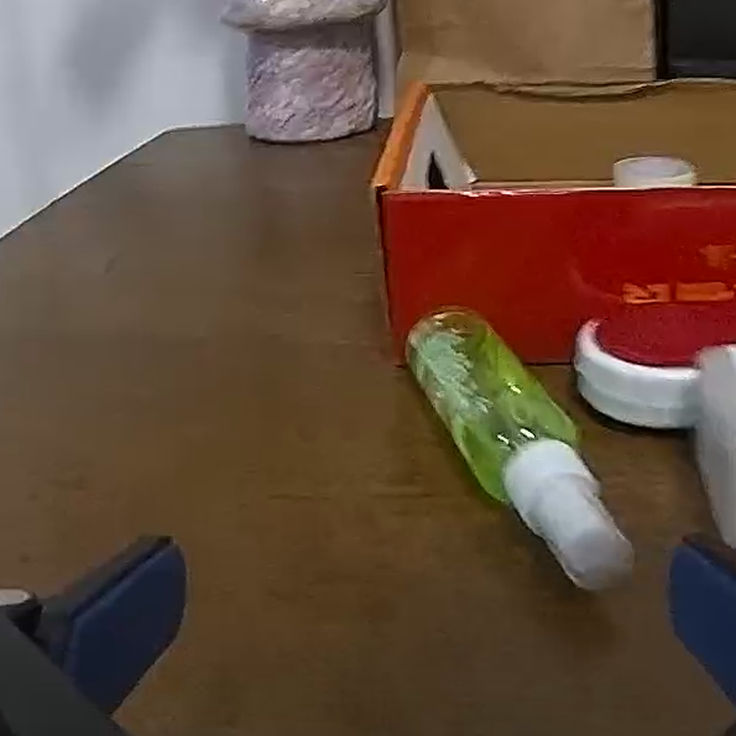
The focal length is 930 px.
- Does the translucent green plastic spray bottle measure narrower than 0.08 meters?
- Yep
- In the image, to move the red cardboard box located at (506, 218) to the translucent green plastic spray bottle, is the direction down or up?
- Down
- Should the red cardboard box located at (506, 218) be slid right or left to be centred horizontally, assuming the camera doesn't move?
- Left
